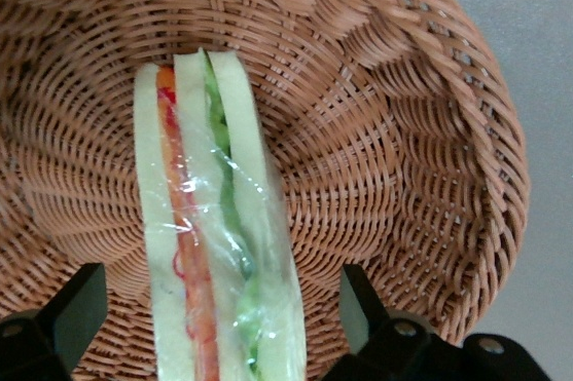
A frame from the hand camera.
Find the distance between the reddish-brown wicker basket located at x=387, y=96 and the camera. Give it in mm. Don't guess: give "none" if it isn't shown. 187 mm.
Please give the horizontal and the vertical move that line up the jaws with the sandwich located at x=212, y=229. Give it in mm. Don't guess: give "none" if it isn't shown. Left: 4 mm; up: 24 mm.
